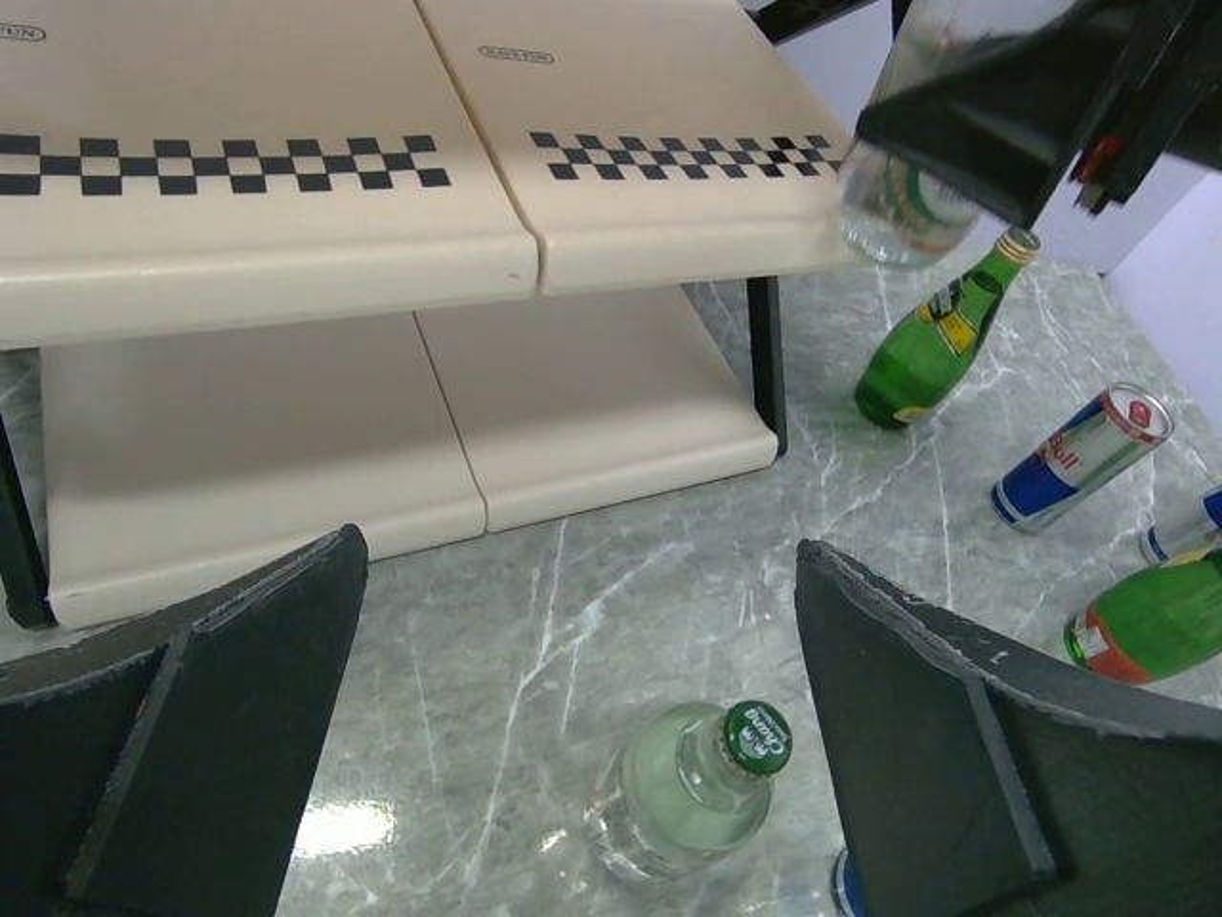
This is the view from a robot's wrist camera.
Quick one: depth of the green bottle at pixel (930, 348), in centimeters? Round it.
Approx. 58 cm
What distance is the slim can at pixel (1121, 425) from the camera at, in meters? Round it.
Approx. 0.52 m
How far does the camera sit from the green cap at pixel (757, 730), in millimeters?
Approx. 275 mm
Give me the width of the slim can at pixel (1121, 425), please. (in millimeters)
Approx. 52 mm
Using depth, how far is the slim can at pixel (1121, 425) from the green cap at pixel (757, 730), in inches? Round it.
Approx. 16 in
